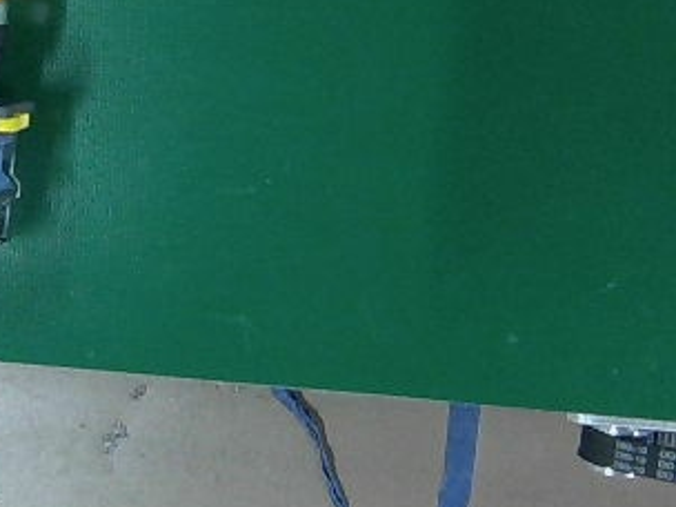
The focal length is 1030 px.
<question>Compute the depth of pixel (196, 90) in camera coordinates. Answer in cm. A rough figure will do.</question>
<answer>approx. 27 cm</answer>
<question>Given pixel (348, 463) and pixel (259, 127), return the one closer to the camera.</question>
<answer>pixel (259, 127)</answer>
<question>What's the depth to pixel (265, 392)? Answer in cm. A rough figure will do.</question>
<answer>approx. 35 cm</answer>
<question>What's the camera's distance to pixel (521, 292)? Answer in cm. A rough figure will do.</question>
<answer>approx. 28 cm</answer>
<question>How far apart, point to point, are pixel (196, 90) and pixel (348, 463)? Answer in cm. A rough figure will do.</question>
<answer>approx. 15 cm</answer>
